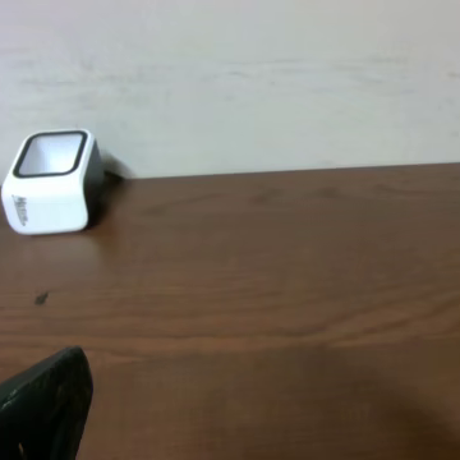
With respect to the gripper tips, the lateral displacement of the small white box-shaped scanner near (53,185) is 264 mm to the left.
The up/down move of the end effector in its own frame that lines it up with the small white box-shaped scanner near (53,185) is 74 mm down.
